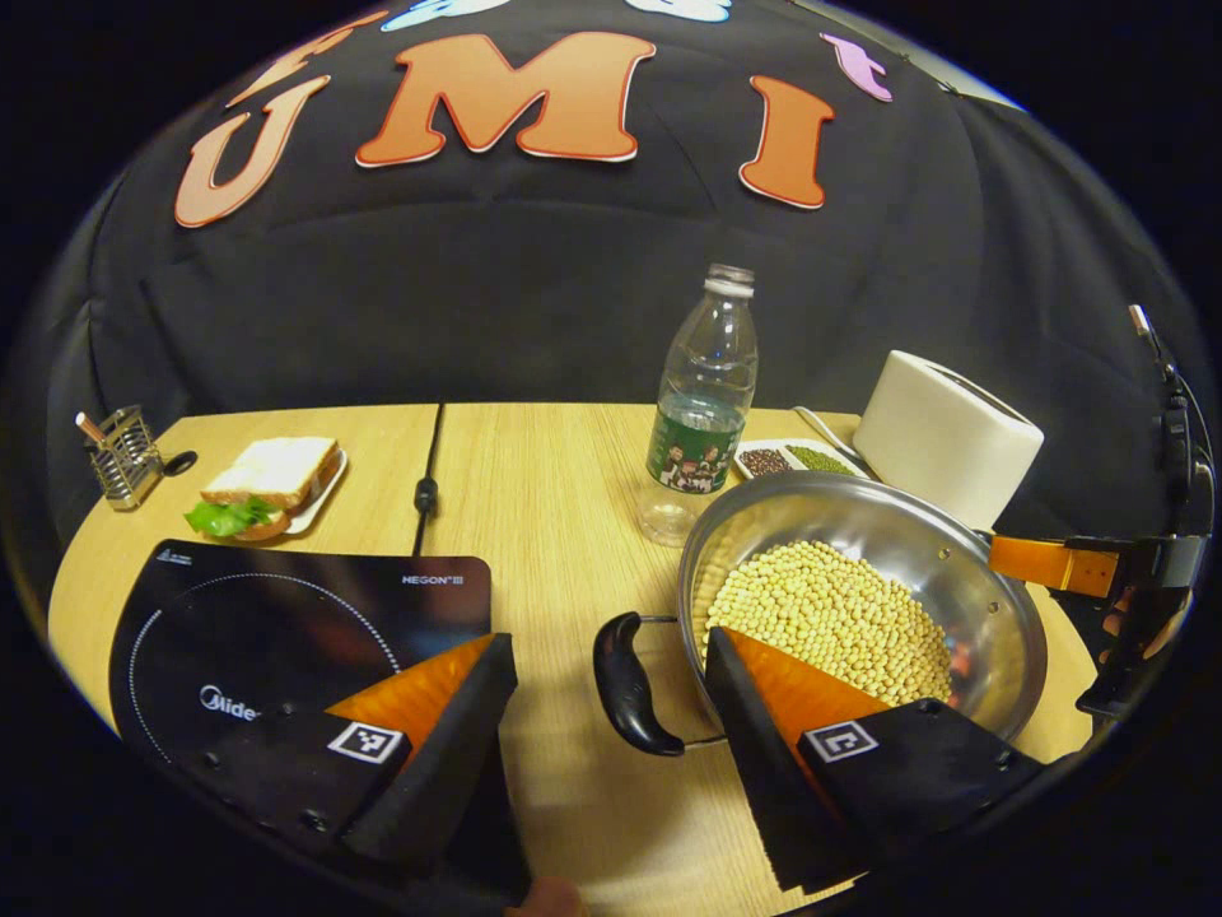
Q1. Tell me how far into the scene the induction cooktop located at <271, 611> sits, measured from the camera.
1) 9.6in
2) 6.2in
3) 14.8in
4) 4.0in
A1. 2)

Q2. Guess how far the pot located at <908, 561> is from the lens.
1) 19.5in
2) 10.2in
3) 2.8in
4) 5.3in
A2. 2)

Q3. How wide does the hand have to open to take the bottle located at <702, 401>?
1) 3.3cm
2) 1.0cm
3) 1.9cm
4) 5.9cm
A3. 4)

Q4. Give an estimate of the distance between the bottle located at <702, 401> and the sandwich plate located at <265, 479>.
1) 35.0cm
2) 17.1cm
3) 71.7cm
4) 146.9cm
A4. 1)

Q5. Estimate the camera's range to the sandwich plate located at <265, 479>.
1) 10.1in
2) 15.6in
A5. 1)

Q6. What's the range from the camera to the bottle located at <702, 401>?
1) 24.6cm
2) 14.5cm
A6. 1)

